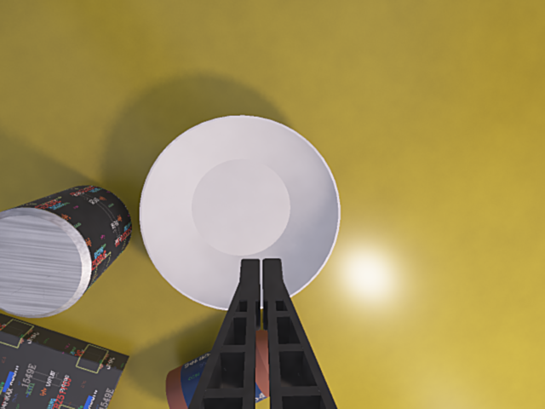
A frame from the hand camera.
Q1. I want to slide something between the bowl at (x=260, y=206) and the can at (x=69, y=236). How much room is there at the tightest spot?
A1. roughly 0.017m

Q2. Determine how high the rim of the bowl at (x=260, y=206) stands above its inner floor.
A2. roughly 0.041m

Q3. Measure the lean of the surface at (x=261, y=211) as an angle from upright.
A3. roughly 90°

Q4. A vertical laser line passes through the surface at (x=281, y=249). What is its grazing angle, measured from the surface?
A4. roughly 50°

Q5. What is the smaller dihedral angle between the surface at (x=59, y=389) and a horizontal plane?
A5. roughly 0°

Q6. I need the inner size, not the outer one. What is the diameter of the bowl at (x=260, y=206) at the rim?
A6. roughly 0.164m

